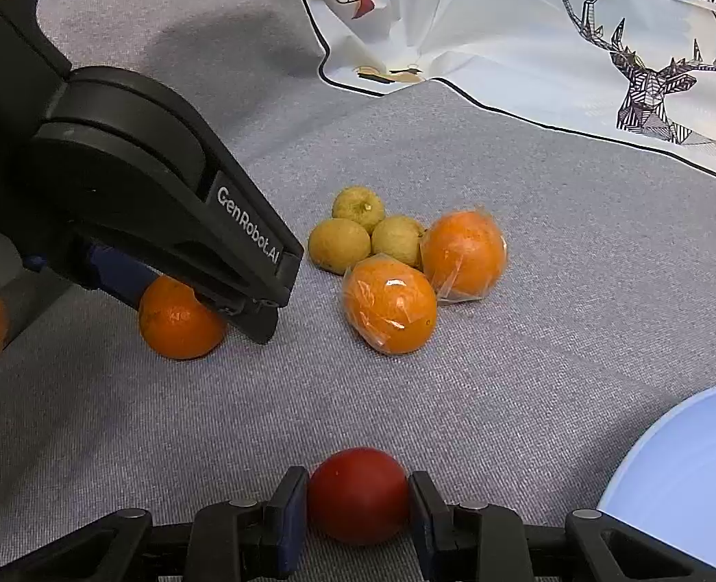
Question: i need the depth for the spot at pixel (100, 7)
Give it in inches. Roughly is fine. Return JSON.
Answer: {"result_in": 9}

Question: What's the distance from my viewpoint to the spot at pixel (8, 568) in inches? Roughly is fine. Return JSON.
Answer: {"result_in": 2}

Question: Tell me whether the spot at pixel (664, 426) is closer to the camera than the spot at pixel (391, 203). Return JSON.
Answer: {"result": true}

